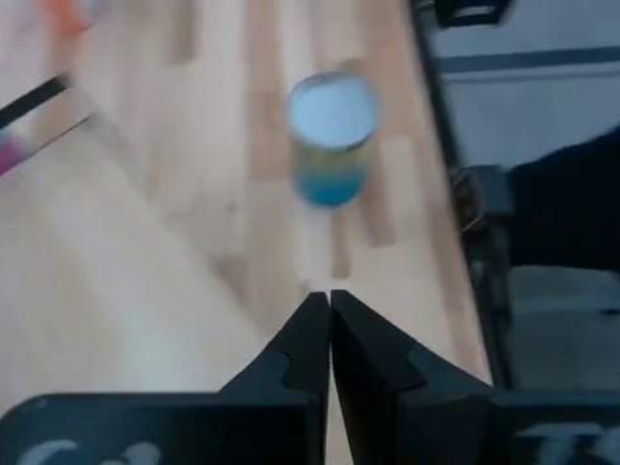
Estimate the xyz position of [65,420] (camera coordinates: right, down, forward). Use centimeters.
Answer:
(-2.1, 1.6, 3.5)

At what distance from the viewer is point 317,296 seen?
104 mm

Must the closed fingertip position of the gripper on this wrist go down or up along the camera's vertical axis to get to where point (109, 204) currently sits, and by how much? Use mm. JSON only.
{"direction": "up", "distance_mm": 35}

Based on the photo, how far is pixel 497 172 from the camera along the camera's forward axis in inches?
13.27

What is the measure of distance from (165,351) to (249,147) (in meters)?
0.257

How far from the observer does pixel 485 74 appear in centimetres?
148.5

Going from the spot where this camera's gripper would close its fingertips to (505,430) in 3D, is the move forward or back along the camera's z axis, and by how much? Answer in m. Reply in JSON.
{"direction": "back", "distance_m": 0.073}

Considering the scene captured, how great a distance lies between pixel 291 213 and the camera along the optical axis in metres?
0.384

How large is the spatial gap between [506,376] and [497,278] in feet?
0.253

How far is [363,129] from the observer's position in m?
0.304

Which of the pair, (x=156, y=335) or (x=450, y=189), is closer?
(x=156, y=335)

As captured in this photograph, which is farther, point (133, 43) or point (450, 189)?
point (133, 43)

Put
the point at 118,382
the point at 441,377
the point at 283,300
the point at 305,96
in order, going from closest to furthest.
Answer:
the point at 441,377 → the point at 118,382 → the point at 305,96 → the point at 283,300

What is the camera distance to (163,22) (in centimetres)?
46.9

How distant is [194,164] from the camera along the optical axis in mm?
401

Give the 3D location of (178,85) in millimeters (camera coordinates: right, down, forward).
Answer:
(-139, -155, 435)

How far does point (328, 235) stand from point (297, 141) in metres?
0.102

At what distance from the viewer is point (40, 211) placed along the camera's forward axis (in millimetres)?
219

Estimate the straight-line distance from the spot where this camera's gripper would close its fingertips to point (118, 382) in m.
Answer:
0.131

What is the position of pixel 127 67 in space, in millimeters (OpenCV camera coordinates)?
(-199, -179, 444)

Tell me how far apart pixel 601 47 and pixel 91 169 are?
73.40 inches

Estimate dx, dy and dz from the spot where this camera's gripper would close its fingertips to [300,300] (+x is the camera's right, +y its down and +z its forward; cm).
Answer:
(-1.3, 3.7, 24.4)

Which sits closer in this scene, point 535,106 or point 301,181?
point 301,181

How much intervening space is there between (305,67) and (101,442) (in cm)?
45.3

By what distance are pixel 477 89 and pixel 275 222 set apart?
1324mm

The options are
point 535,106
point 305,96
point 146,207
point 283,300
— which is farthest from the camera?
point 535,106

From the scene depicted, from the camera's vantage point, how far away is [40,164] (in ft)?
0.753
